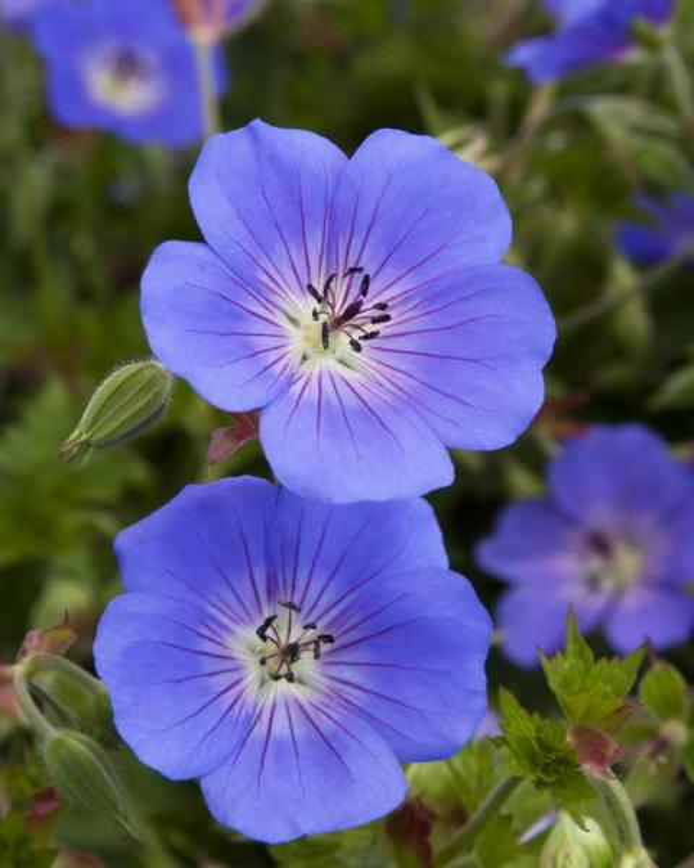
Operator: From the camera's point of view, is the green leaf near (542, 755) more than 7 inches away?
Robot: Yes.
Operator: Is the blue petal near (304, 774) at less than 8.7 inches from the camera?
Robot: No.
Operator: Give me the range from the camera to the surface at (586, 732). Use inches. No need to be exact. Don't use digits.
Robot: Eleven inches.
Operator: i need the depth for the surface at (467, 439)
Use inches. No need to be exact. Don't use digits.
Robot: Twelve inches.
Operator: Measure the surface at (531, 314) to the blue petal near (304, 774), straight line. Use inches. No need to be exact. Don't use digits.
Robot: Three inches.
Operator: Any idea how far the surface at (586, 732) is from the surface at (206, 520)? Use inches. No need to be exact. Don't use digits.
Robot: Two inches.
